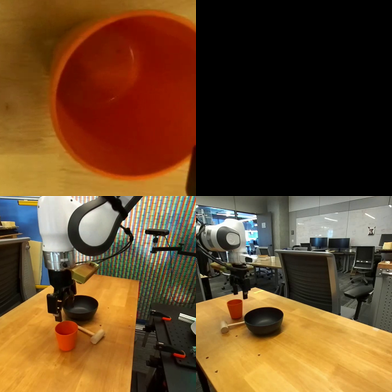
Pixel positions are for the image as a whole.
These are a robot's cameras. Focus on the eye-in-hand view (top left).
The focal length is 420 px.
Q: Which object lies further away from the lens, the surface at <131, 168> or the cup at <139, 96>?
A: cup at <139, 96>
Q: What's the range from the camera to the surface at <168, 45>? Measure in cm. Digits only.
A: 23.4
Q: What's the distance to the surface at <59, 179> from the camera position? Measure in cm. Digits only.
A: 28.8
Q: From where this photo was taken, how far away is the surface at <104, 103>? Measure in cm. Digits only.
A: 27.7
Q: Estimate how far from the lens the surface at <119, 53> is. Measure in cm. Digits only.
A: 27.2
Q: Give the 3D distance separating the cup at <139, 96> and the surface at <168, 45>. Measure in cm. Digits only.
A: 4.2
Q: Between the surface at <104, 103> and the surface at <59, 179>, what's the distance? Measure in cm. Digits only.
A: 6.1
